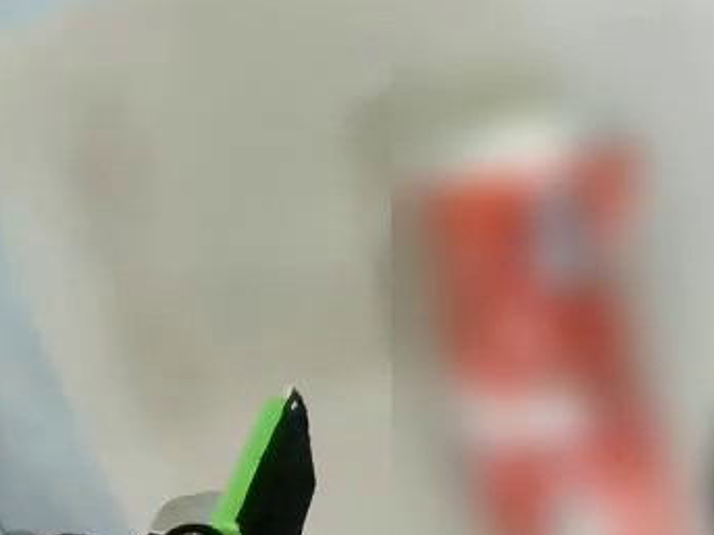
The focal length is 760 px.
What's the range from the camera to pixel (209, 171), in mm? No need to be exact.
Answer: 187 mm
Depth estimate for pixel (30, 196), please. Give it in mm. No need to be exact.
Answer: 191 mm
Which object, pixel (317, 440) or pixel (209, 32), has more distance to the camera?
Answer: Pixel (317, 440)
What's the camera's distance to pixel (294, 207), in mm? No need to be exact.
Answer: 190 mm
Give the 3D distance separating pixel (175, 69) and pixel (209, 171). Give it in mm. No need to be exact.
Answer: 27 mm
